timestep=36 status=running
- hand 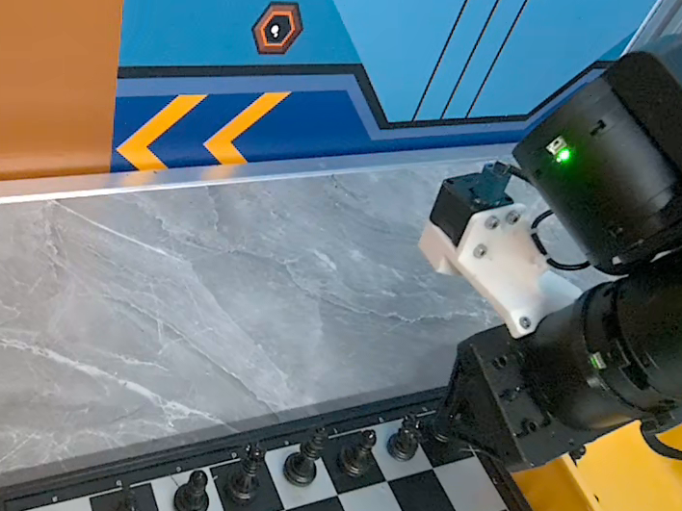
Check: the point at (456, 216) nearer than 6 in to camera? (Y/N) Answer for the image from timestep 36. N.
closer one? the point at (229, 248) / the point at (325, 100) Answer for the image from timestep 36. The point at (229, 248).
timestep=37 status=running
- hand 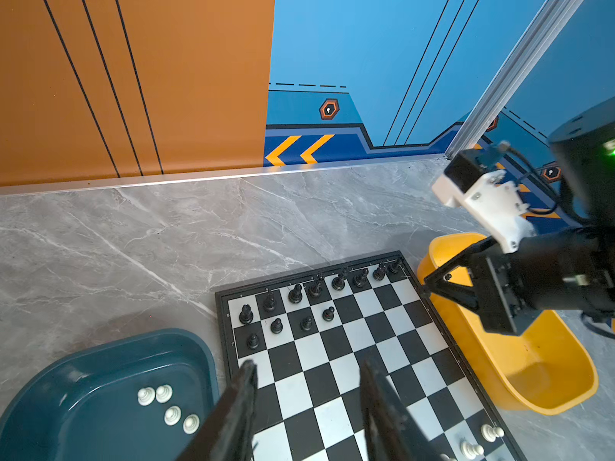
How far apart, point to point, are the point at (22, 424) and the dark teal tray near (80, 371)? Approx. 1.8 in.
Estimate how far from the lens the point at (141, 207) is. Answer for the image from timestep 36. Approx. 20.5 in.
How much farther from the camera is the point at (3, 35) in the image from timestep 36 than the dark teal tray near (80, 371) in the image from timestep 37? 7.3 in.
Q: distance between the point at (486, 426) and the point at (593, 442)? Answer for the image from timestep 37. Approx. 7.2 in.
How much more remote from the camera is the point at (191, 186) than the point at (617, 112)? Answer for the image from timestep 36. Approx. 11.1 in.
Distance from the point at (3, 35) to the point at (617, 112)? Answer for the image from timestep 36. Approx. 15.6 in.
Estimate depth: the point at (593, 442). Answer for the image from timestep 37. Approx. 14.0 in.
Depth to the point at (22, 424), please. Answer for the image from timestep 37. Approx. 8.7 in.
